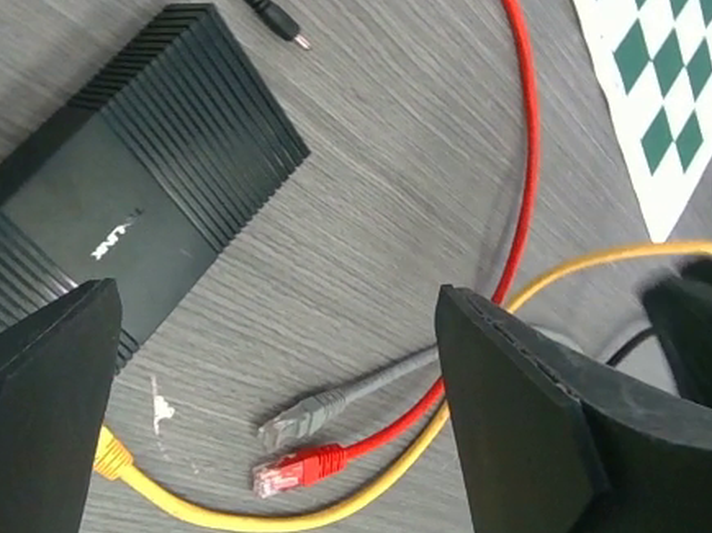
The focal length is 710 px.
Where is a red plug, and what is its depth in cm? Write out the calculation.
Pixel: (310, 465)
Opposite edges: (254, 484), (344, 454)
Apparent size = sqrt((344 - 254)**2 + (484 - 454)**2) = 95 px
Real size ~ 4.3 cm
Distance = focal length * real size / apparent size = 710 * 4.3 / 95 = 32.1 cm
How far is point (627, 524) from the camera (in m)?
0.07
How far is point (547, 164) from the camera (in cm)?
40.1
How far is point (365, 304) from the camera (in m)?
0.33
